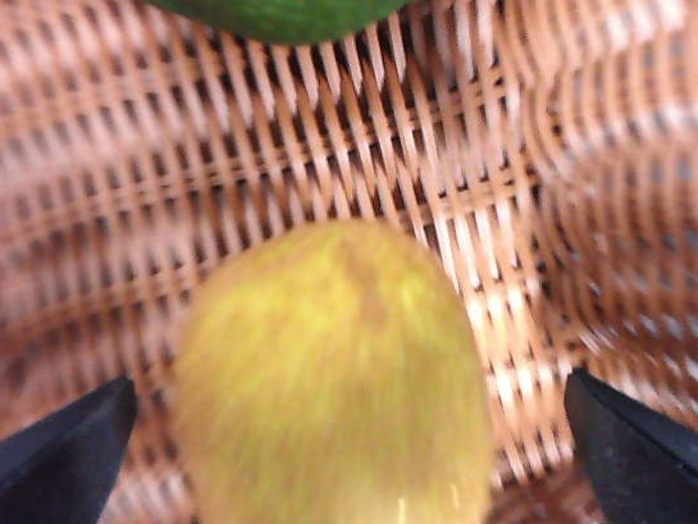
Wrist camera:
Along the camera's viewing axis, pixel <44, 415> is 5.5 in out.
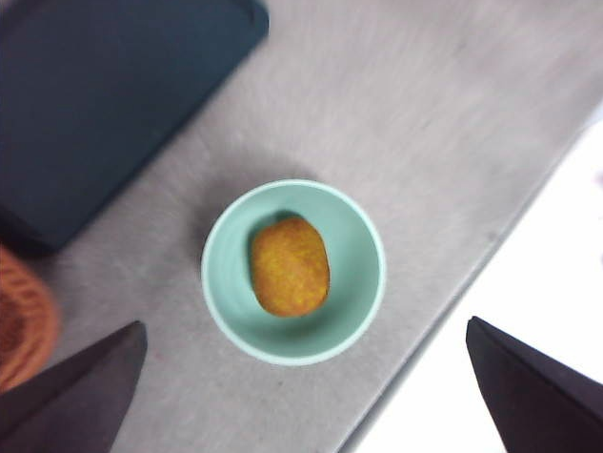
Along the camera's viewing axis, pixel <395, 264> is 13.7 in out.
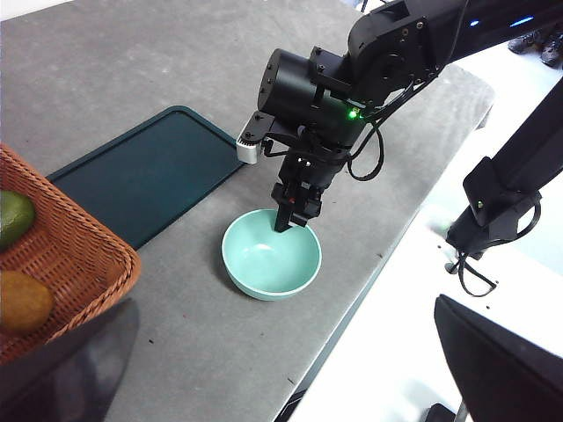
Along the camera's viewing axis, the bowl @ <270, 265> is 20.5 in out.
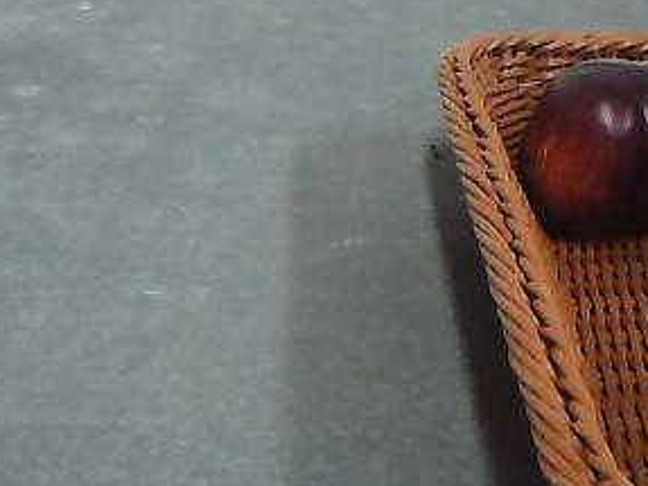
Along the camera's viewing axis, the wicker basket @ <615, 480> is 8.2 in out.
